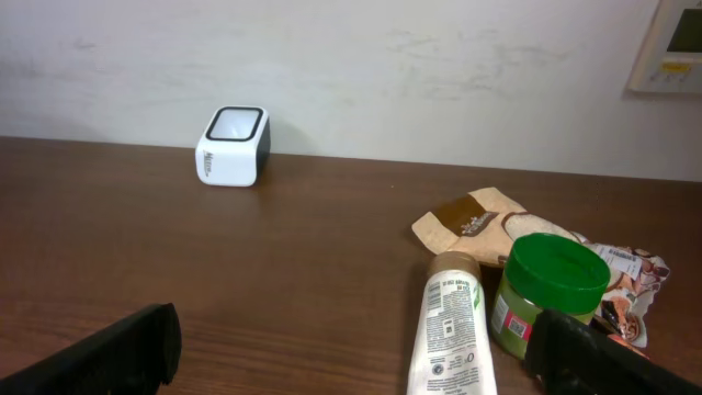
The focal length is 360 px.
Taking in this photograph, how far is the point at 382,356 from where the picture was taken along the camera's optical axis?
0.28m

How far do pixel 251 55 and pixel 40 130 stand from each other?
468mm

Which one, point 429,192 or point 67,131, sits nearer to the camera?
point 429,192

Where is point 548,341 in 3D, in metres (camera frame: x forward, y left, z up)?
(0.084, -0.048, -0.035)

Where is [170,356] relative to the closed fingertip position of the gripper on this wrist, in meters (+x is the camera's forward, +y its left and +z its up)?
(0.000, 0.047, -0.008)

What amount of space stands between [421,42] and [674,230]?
1.381 ft

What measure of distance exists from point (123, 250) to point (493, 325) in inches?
15.27

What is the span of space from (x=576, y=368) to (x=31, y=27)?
83.9cm

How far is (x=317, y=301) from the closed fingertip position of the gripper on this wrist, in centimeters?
25.0

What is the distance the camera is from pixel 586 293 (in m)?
0.24

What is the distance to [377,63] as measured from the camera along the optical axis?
1.817 feet

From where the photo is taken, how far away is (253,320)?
0.31 metres

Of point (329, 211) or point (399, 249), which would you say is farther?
point (329, 211)

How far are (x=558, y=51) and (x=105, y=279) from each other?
64.1 centimetres

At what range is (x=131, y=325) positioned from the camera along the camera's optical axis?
80 mm

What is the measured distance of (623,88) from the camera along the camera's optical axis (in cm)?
52.2

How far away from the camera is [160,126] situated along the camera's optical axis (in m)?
0.65

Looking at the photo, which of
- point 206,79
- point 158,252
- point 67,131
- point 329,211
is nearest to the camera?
point 158,252

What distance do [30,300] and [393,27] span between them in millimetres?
539

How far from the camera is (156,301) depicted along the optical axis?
0.33 meters

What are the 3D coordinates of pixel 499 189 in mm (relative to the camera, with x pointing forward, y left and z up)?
(544, -232, 11)

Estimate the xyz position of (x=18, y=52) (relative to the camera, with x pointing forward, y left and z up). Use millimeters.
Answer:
(614, 573, 251)

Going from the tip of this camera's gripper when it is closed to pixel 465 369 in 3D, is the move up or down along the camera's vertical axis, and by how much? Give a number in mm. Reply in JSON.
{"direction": "down", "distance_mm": 81}

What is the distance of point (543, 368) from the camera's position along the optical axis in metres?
0.09

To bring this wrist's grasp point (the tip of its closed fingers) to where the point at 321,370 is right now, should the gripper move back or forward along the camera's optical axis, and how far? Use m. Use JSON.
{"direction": "forward", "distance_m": 0.178}

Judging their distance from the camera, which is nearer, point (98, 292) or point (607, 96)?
point (98, 292)

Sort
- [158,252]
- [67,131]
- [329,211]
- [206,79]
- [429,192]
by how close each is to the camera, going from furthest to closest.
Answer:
[67,131], [206,79], [429,192], [329,211], [158,252]
